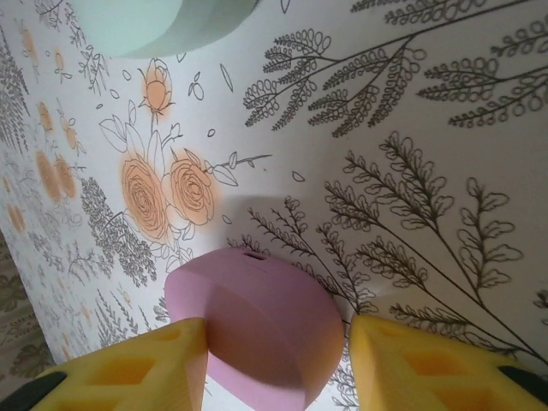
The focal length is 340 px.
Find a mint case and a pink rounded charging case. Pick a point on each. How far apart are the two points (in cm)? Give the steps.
Mint case: pixel (163, 21), depth ~ 7.0 cm
Pink rounded charging case: pixel (257, 317), depth ~ 8.2 cm
Gap across the image ~ 6.9 cm
Depth gap = 8.2 - 7.0 = 1.2 cm
Distance = sqrt(gap across the image**2 + depth gap**2) = sqrt(6.9**2 + 1.2**2) = 7.0 cm
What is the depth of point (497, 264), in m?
0.06
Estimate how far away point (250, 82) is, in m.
0.09
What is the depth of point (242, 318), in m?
0.09
